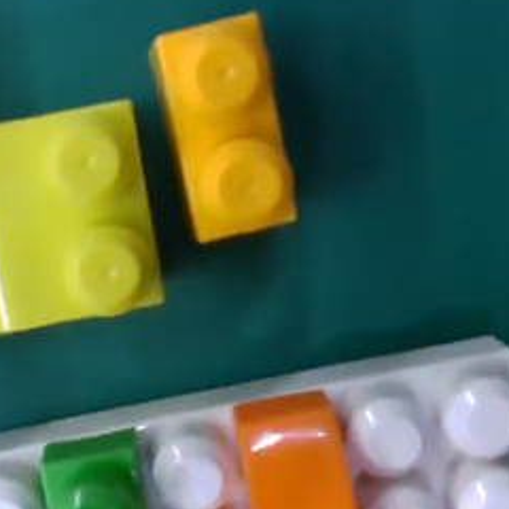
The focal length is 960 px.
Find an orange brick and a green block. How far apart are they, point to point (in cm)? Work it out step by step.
Orange brick: pixel (291, 444), depth ≈ 30.4 cm
Green block: pixel (94, 476), depth ≈ 30.1 cm
Gap across the image ≈ 6.3 cm
Depth gap = 30.4 - 30.1 = 0.3 cm
Total distance = √(gap across the image² + depth gap²) = √(6.3² + 0.3²) = 6.3 cm
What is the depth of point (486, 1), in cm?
32.2
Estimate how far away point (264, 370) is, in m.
0.344
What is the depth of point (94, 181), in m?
0.272
